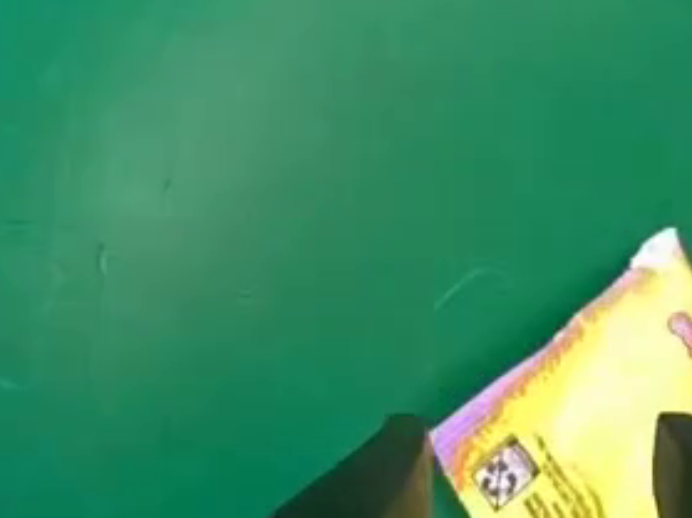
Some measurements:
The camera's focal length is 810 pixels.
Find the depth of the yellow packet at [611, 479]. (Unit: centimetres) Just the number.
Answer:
15.6
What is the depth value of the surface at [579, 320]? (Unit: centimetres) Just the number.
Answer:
15.9
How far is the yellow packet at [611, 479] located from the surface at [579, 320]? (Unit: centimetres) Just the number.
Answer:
3.3
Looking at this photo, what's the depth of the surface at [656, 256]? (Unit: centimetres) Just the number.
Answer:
17.1
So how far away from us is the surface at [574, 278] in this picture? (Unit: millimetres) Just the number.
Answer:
169
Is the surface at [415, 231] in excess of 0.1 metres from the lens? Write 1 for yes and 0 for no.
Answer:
1
